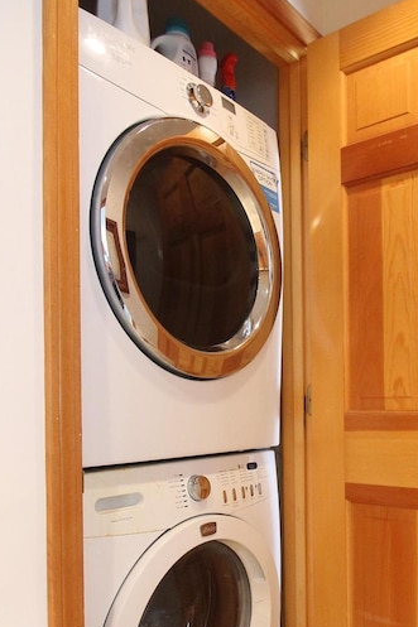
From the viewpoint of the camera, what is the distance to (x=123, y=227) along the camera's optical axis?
3.73 feet

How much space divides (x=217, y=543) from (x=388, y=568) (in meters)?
0.43

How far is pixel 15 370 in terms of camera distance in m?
0.93

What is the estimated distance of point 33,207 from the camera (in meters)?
1.00

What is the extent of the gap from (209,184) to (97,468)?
2.33ft

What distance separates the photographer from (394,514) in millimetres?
1276

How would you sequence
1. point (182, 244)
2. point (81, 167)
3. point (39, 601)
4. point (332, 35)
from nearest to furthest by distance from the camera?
1. point (39, 601)
2. point (81, 167)
3. point (182, 244)
4. point (332, 35)

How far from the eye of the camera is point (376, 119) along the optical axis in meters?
1.45

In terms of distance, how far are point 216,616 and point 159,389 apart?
2.01 ft

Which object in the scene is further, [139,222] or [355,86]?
[355,86]

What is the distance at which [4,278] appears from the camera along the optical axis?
944mm

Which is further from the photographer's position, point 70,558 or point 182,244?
point 182,244

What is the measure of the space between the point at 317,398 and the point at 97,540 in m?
0.69

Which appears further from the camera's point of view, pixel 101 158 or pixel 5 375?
pixel 101 158

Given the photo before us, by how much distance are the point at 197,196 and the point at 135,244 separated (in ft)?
0.79

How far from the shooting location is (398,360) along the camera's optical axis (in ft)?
4.32

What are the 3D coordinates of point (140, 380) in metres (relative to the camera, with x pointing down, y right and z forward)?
(0.14, -0.13, 1.14)

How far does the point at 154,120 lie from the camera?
4.07 ft

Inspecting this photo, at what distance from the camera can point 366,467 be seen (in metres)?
1.34

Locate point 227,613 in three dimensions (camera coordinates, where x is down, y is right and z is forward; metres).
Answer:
(0.75, 0.04, 1.31)

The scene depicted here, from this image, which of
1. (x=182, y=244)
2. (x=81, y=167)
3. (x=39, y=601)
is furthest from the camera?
(x=182, y=244)

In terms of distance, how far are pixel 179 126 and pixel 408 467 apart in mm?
921

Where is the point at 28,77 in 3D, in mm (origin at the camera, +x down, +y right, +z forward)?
(-367, -280, 1026)
